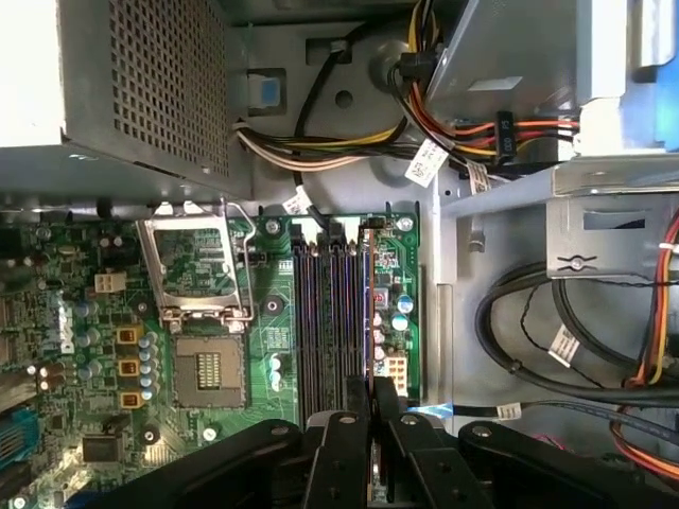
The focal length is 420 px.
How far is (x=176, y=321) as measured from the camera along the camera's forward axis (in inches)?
9.21

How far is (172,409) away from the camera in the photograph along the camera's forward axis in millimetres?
239

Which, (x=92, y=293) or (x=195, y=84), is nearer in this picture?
(x=195, y=84)

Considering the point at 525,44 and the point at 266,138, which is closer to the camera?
the point at 525,44

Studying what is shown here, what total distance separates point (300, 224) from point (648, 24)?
16.1 centimetres

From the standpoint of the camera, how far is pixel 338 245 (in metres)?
0.22

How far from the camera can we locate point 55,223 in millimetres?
237

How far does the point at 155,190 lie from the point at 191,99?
0.132 ft

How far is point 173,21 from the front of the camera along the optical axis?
0.464 feet

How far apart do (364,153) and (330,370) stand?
11.9cm

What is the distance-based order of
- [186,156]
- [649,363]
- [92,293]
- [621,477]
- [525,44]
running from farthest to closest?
[92,293], [649,363], [186,156], [525,44], [621,477]

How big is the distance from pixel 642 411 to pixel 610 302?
0.06m

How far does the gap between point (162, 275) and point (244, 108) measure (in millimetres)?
101

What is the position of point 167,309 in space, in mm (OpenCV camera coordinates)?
(-96, 28, 231)

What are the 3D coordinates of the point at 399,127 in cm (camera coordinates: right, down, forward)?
(3.1, -6.7, 21.5)

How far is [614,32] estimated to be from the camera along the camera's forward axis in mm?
75

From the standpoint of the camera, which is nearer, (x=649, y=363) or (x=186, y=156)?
(x=186, y=156)

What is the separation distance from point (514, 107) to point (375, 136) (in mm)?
70

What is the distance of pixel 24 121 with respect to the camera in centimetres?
8.8

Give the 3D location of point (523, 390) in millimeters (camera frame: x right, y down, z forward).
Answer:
(105, 76, 239)

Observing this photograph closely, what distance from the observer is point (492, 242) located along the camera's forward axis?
239 millimetres

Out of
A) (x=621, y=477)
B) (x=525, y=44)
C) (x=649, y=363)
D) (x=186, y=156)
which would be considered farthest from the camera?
(x=649, y=363)

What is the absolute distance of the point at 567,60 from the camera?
0.477ft
